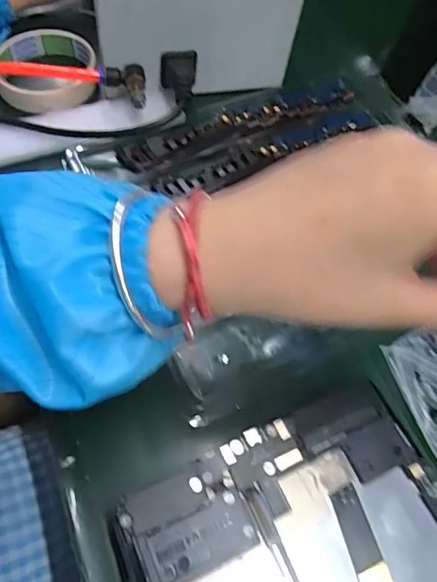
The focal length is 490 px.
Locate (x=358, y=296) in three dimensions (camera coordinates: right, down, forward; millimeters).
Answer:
(47, 1, 172)

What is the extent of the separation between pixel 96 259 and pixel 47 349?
0.038 metres

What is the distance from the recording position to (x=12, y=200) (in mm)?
181

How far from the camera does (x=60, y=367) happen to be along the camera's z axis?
7.18 inches

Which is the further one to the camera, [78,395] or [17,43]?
[17,43]

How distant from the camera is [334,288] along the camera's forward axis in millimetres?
168

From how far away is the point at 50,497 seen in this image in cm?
42.5

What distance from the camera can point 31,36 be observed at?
401mm

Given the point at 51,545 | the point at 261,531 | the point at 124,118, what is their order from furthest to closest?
the point at 51,545 > the point at 124,118 > the point at 261,531

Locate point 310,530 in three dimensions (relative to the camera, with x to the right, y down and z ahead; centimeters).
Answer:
(4.1, 10.9, 24.0)

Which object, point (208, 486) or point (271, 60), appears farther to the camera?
point (271, 60)

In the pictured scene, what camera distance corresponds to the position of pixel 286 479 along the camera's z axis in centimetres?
24.8

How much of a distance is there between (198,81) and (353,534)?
338 mm

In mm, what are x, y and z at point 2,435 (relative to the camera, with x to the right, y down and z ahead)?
(-206, 135, 460)

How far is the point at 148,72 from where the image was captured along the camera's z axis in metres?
0.384

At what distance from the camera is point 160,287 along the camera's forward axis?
0.178 metres

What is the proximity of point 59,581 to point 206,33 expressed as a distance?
0.471 m

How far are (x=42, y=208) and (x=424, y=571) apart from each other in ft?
0.756

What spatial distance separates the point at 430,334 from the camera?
0.317m

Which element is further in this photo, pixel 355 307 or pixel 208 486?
pixel 208 486

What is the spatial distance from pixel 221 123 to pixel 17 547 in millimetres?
383

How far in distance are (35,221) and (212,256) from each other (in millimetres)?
69

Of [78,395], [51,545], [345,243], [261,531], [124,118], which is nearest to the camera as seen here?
[345,243]
